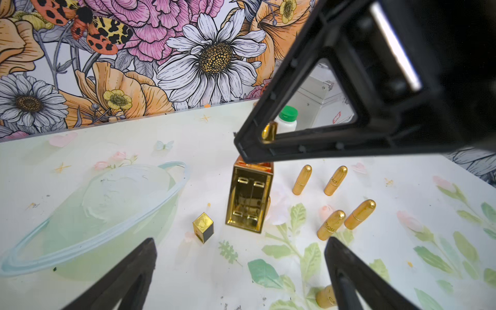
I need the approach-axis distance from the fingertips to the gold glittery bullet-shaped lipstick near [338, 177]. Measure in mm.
Approximately 212 mm
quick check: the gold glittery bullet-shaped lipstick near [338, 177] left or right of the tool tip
Right
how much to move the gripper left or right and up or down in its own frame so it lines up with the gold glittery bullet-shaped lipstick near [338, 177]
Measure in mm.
183 mm to the right, 106 mm down
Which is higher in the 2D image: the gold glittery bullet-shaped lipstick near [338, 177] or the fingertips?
The gold glittery bullet-shaped lipstick near [338, 177]
